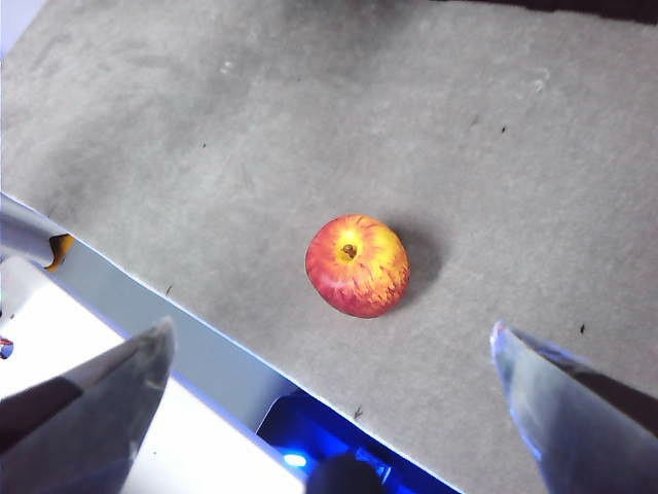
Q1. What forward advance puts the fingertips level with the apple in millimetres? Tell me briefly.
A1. 172 mm from the fingertips.

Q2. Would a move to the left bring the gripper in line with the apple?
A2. no

